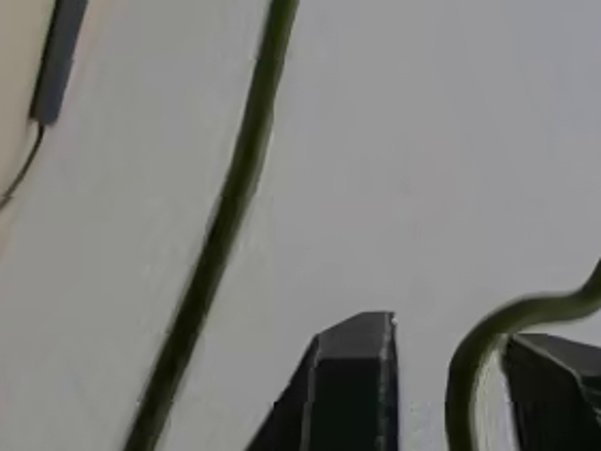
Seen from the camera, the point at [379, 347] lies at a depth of 90 mm.
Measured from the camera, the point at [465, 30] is 679 mm away.
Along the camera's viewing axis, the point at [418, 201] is 658 mm out.
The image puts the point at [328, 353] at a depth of 87 mm.
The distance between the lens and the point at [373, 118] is 669 mm.
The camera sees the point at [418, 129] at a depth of 667 mm.
